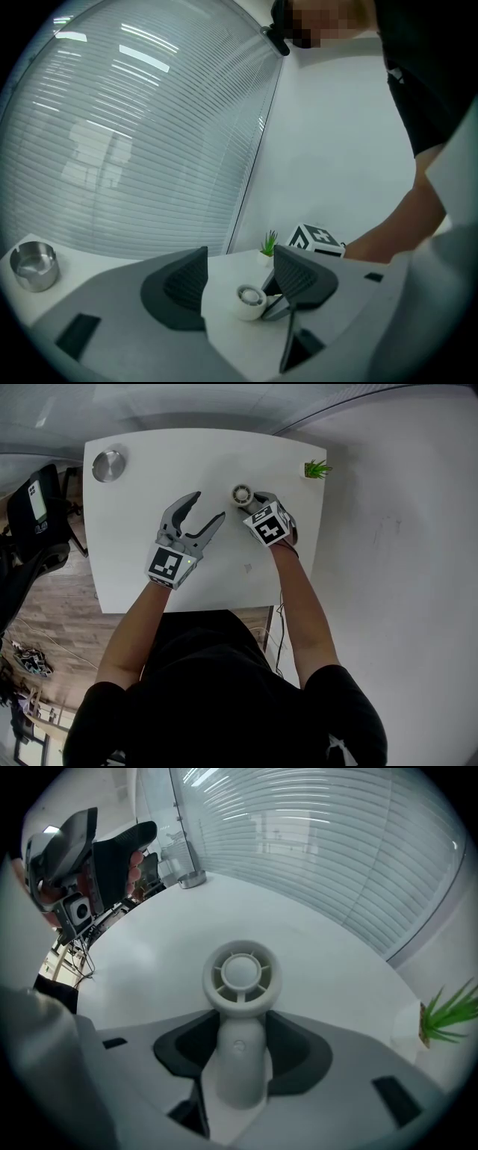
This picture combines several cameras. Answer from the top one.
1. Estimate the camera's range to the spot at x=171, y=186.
13.0 in, roughly.
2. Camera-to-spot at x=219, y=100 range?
Roughly 15.0 in from the viewpoint.
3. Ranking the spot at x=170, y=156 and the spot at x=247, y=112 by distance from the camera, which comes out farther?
That would be the spot at x=247, y=112.
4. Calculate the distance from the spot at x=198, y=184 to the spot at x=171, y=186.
3.7 in or so.
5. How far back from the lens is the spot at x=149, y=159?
Roughly 10.7 in.
